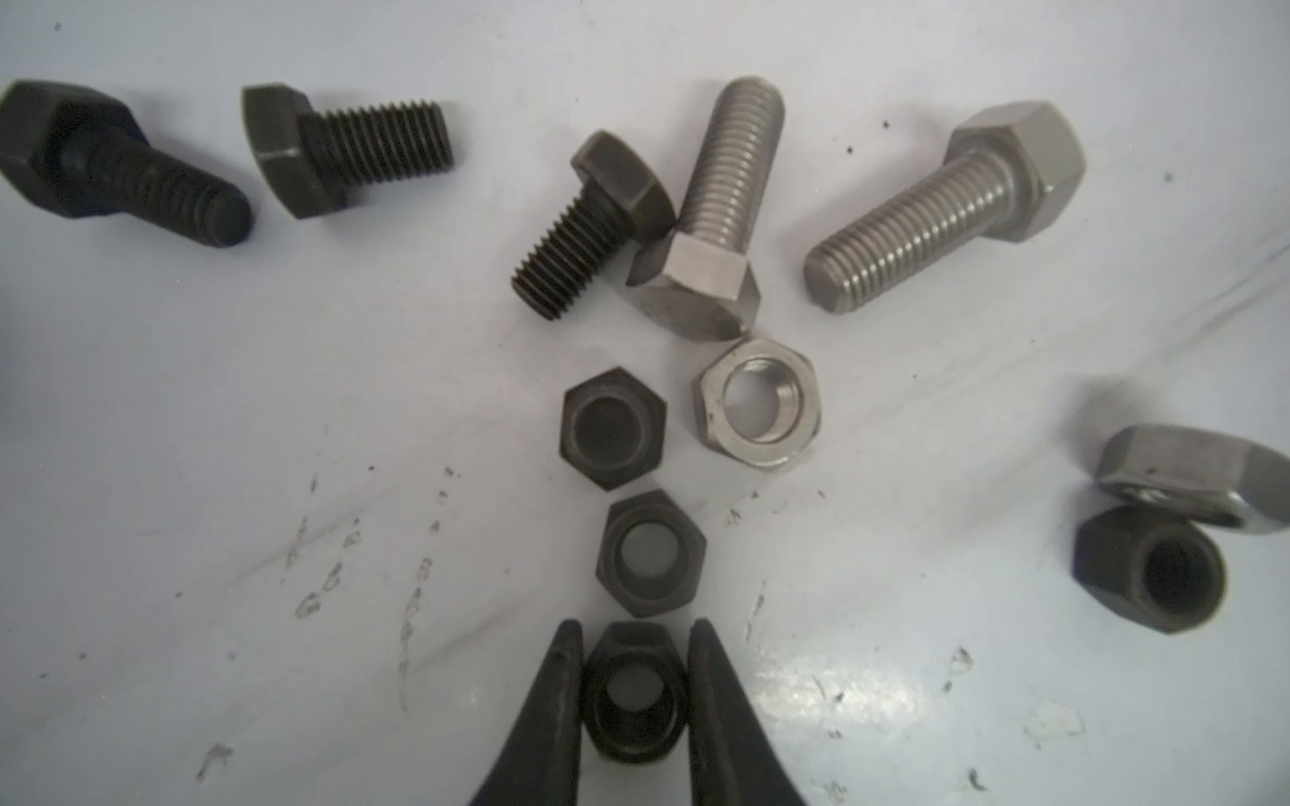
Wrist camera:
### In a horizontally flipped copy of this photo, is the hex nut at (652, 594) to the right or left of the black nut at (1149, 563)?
right

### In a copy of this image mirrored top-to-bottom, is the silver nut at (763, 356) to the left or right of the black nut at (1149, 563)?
left

